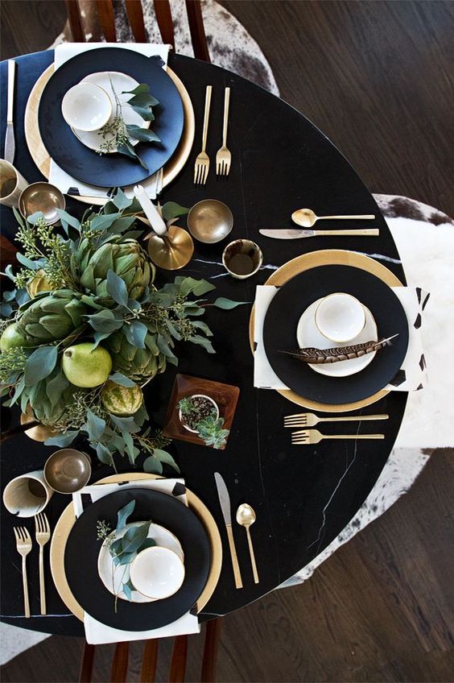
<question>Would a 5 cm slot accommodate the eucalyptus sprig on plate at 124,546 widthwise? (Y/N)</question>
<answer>N</answer>
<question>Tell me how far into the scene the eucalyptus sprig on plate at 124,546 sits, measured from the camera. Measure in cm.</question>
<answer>135.9 cm</answer>
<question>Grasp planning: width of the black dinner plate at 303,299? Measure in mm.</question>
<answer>275 mm</answer>
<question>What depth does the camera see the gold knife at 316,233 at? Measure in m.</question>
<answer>1.473 m</answer>
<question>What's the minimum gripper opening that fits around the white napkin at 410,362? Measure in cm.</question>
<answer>19.4 cm</answer>
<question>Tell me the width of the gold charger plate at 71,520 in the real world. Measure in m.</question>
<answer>0.328 m</answer>
